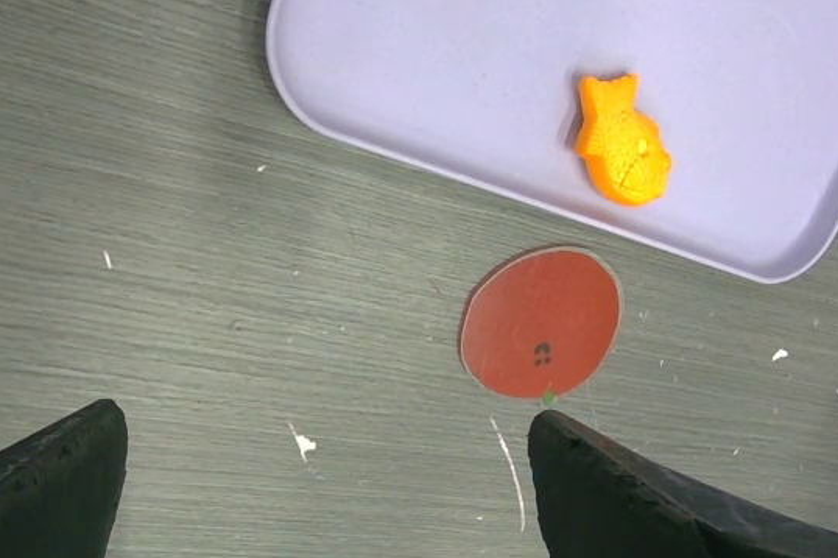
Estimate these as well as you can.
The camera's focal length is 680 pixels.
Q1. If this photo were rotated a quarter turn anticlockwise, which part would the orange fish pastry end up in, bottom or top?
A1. top

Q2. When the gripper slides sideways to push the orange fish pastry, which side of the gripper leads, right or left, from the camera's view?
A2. right

